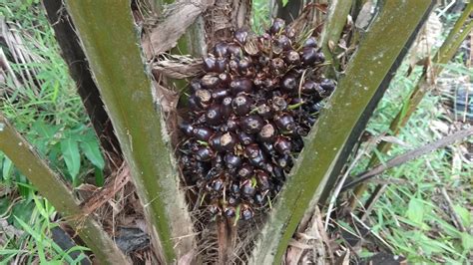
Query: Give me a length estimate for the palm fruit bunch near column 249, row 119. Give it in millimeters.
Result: The true length of the palm fruit bunch near column 249, row 119, not its pixel size, is 345 mm.
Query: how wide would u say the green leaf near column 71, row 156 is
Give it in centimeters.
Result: The green leaf near column 71, row 156 is roughly 3.5 cm across.
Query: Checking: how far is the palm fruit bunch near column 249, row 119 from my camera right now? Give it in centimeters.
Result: The palm fruit bunch near column 249, row 119 lies at roughly 127.8 cm from the camera.
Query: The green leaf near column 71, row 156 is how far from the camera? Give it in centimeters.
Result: The green leaf near column 71, row 156 sits 165.2 cm from the camera.
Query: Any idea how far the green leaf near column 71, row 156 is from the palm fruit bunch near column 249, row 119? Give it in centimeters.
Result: The distance from the green leaf near column 71, row 156 to the palm fruit bunch near column 249, row 119 is 53.9 cm.
